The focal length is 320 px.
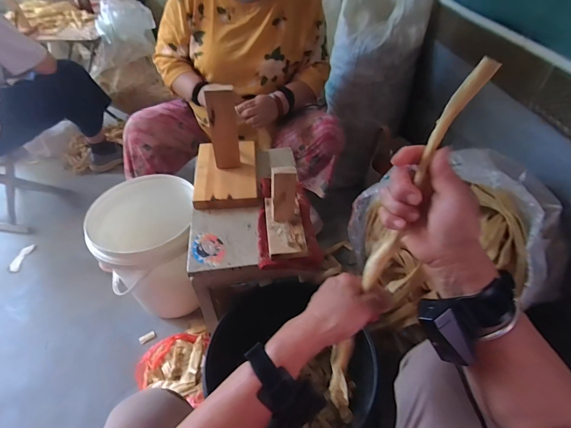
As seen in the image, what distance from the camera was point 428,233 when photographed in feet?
1.014

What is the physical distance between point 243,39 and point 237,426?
35.33 inches

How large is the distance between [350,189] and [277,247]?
2.581 ft

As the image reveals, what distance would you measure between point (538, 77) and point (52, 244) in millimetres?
1446

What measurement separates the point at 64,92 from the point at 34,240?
0.558m

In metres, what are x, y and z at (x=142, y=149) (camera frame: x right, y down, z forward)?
(-0.427, -0.192, 0.949)

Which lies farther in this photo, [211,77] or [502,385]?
[211,77]

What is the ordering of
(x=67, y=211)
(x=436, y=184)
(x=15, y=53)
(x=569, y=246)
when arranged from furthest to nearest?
(x=67, y=211) > (x=15, y=53) > (x=569, y=246) > (x=436, y=184)

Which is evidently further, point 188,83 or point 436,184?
point 188,83

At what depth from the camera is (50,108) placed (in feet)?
3.812

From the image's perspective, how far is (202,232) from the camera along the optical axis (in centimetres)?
64.1

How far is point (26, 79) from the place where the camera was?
106.8 cm

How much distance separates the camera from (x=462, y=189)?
0.284m

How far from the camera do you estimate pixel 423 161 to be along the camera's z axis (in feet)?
0.997

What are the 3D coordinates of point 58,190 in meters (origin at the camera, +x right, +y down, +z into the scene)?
(-0.904, -0.093, 1.265)

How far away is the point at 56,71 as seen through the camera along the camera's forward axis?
1.114m

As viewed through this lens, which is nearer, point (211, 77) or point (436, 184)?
point (436, 184)

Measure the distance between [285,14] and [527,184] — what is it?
0.727 meters

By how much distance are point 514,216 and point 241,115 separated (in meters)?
0.649

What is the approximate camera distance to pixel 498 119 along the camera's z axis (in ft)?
2.075

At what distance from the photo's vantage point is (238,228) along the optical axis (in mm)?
653

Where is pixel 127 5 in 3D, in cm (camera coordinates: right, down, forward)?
(-72.5, -96.0, 145.8)

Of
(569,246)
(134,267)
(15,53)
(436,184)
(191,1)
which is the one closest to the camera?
(436,184)
